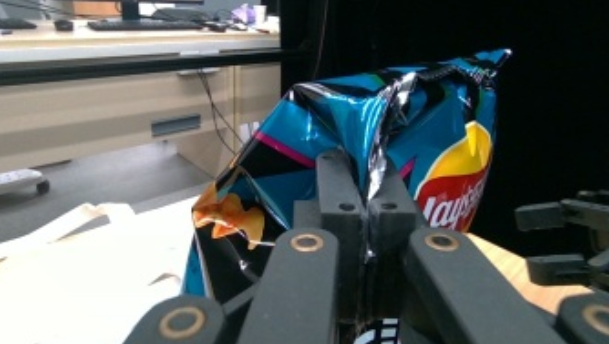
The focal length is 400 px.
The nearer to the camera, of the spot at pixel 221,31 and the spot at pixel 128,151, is the spot at pixel 221,31.
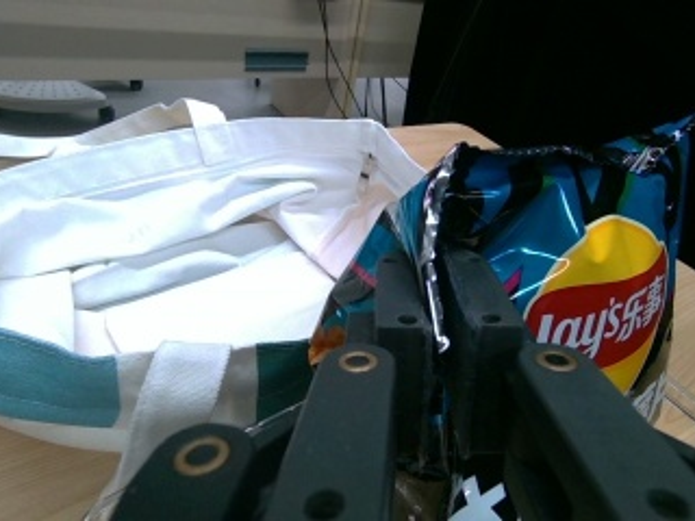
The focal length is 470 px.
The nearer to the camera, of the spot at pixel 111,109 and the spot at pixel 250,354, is the spot at pixel 250,354.
